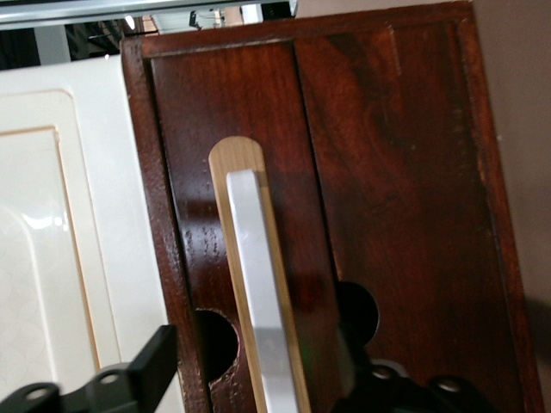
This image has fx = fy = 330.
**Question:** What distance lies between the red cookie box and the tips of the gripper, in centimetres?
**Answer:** Not visible

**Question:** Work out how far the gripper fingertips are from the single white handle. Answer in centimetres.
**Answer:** 1.2 centimeters

